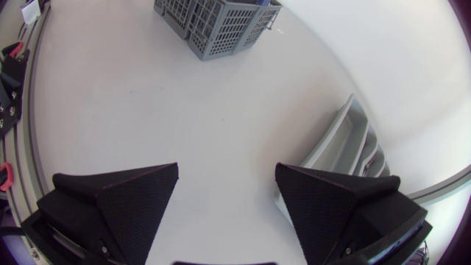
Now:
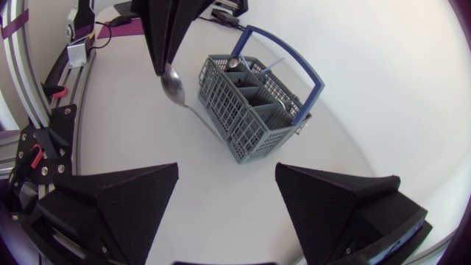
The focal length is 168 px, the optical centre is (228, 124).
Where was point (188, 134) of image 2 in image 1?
[141, 40]
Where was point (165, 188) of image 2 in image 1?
on the gripper
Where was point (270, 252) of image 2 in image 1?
[255, 168]
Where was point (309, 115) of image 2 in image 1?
[277, 3]
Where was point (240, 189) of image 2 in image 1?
[205, 88]
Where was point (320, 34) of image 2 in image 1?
out of view
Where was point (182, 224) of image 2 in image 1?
[135, 138]
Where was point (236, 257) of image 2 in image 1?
[210, 176]
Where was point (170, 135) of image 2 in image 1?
[122, 45]
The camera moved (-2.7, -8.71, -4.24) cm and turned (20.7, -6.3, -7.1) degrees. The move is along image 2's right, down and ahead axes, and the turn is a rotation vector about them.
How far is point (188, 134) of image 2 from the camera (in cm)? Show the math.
In image 1: (141, 40)
Lens distortion: too large to triangulate
Estimated depth ≈ 33.7 cm
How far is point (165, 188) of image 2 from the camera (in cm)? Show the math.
In image 1: it moves with the camera, so can't triangulate
Estimated depth ≈ 8.3 cm
